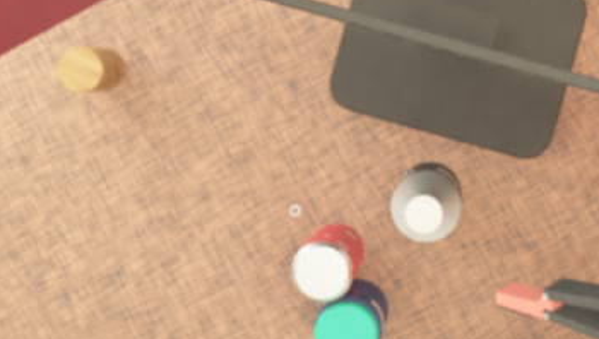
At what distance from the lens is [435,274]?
1.272 metres

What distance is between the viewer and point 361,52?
4.110ft

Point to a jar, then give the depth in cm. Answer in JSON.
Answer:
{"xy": [351, 324], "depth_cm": 116.2}

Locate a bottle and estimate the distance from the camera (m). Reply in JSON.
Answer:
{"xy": [427, 201], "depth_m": 1.085}

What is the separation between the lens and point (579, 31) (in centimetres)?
122.5

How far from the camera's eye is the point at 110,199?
4.287 ft

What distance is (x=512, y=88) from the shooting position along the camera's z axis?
123.7 centimetres

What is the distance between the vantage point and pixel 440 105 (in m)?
1.247

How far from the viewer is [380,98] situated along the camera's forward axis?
125.4cm

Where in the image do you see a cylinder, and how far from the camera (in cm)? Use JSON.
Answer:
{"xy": [91, 69], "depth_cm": 121.7}

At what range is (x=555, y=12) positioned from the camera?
4.022 feet
